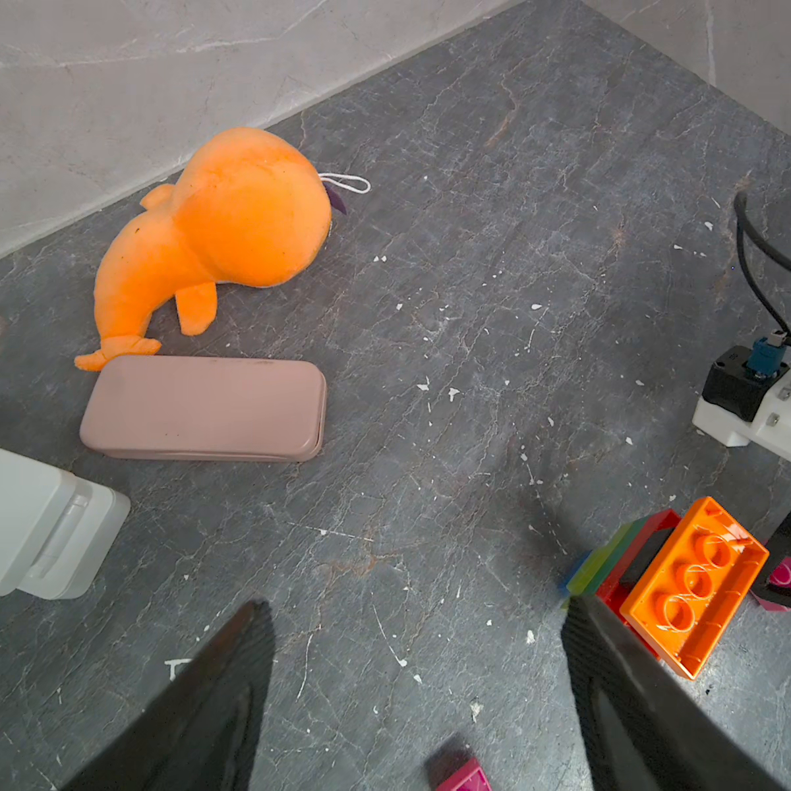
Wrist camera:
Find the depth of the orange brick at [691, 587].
roughly 7.4 inches

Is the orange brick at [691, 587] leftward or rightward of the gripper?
right

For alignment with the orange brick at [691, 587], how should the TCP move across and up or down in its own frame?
right: 4.5 inches, down: 2.8 inches

